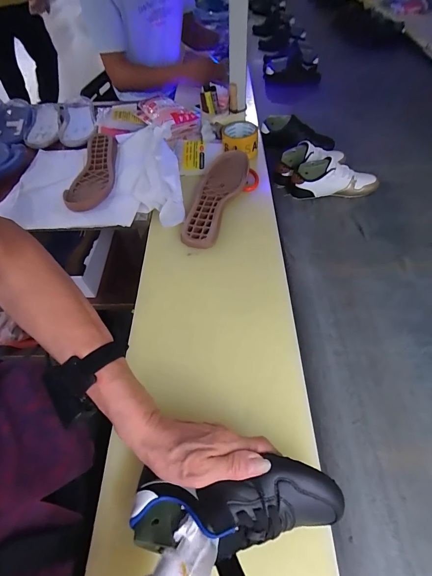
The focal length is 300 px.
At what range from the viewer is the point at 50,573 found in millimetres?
335

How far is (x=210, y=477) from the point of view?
28.9cm

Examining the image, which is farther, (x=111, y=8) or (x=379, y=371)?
(x=111, y=8)

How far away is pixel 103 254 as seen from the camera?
91.0 cm

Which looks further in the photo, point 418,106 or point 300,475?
point 418,106

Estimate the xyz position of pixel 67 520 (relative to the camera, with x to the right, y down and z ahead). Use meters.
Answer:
(-0.181, 0.283, 0.370)

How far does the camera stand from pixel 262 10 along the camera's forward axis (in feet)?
4.488

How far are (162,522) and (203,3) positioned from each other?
6.577ft

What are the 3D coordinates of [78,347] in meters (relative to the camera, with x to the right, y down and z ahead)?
(-0.141, 0.061, 0.312)

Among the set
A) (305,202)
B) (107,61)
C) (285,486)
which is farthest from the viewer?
(107,61)

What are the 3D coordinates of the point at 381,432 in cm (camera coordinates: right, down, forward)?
(24.1, 20.9, 44.2)

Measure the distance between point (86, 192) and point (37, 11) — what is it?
4.934 ft

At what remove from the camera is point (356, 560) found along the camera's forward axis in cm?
36.1

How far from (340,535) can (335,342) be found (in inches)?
10.68

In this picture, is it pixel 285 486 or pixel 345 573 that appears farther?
pixel 345 573

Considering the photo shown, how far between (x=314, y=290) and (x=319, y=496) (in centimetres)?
38.3

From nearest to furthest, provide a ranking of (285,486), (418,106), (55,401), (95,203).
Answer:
(285,486) < (55,401) < (95,203) < (418,106)

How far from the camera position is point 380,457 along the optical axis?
423 mm

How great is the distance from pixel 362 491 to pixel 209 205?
546 mm

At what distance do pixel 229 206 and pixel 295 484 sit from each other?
528mm

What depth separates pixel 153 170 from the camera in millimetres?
639

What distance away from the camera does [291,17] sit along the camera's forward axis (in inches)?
47.47

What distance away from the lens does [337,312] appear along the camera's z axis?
58.0cm
